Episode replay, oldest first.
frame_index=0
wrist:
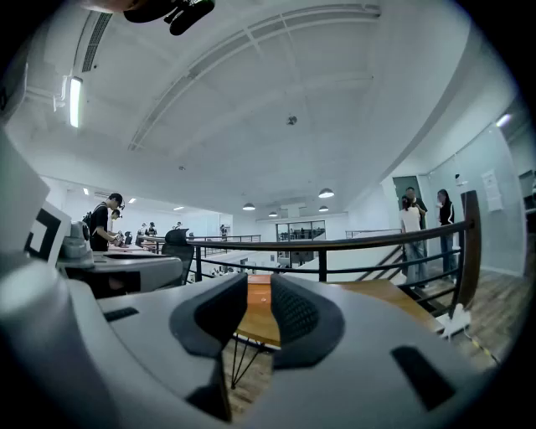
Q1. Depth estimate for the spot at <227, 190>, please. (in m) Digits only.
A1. 5.48

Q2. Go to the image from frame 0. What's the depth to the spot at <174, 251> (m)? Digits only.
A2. 1.10

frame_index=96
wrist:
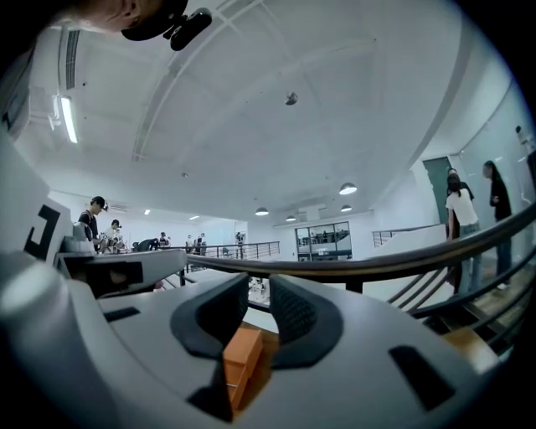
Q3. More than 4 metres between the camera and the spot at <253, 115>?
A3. nope

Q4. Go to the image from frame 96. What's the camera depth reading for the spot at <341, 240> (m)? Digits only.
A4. 5.99

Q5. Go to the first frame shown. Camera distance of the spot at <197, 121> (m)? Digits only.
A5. 2.20

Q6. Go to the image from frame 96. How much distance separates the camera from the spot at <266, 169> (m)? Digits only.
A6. 3.81

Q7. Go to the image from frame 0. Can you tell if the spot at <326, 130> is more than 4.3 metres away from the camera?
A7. nope

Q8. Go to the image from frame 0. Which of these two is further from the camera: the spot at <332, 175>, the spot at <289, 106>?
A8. spot at <332, 175>

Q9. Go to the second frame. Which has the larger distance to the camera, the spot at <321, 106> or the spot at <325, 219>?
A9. spot at <325, 219>

